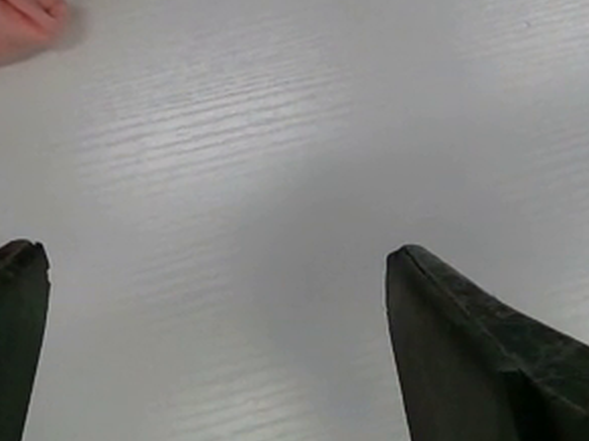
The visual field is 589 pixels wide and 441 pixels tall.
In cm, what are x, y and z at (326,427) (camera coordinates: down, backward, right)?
(8.3, -32.4, 1.2)

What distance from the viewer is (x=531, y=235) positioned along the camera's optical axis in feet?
1.04

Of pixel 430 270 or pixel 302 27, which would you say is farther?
pixel 302 27

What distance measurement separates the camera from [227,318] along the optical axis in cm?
32.0

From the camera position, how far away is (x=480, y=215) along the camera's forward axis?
1.039 feet

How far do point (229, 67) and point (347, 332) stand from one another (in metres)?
0.12

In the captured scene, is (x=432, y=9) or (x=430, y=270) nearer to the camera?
(x=430, y=270)

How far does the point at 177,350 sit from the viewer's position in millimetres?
321

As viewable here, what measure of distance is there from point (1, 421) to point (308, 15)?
0.741 feet

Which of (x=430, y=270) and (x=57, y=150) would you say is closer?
(x=430, y=270)

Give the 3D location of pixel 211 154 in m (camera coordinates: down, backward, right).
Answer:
(-0.026, -0.315, -0.033)

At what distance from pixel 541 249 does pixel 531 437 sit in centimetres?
25.2

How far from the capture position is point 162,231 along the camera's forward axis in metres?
0.32

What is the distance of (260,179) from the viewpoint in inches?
12.43

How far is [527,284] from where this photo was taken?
31.9 cm

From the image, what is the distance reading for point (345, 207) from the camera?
1.039ft

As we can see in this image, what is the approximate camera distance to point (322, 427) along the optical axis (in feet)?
1.06

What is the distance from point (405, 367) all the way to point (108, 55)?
22.0cm

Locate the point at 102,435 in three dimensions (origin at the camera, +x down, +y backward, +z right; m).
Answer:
(0.088, -0.324, -0.079)

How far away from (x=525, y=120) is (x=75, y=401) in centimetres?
21.2

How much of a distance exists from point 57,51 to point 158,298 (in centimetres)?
10.8
